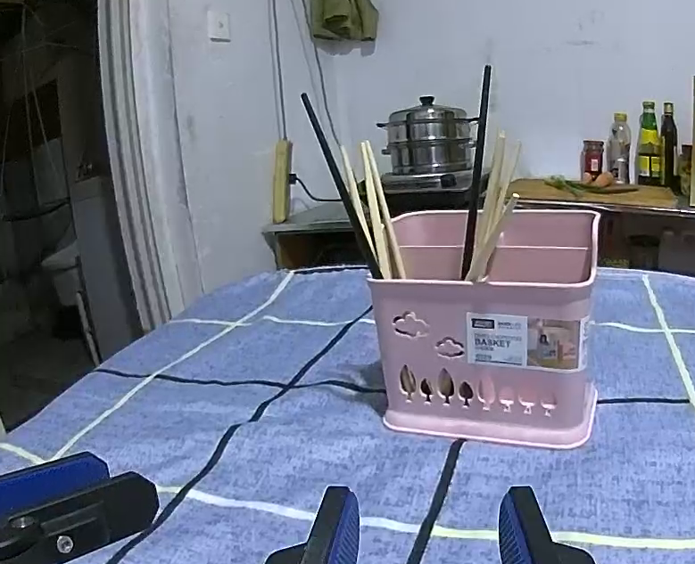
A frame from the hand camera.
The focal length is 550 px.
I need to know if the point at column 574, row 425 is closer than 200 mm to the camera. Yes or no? No.
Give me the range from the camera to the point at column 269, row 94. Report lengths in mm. 1553
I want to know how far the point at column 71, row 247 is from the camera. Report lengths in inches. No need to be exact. 99
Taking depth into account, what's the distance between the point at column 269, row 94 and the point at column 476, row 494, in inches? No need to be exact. 58
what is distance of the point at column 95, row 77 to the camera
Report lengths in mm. 2641
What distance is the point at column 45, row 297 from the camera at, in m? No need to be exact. 3.20
